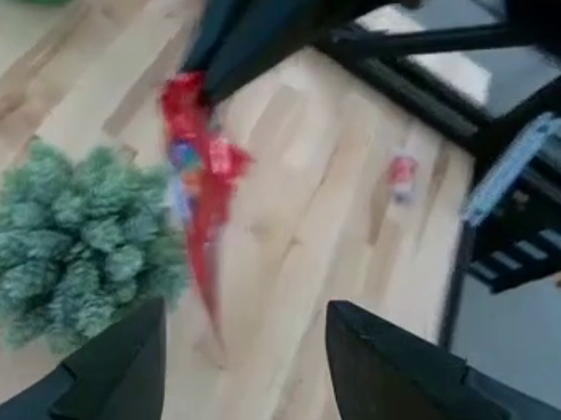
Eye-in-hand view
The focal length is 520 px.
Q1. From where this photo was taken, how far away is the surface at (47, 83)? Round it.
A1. 19 inches

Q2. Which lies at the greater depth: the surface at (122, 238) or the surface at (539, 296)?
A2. the surface at (539, 296)

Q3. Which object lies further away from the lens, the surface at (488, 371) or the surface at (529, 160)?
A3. the surface at (488, 371)

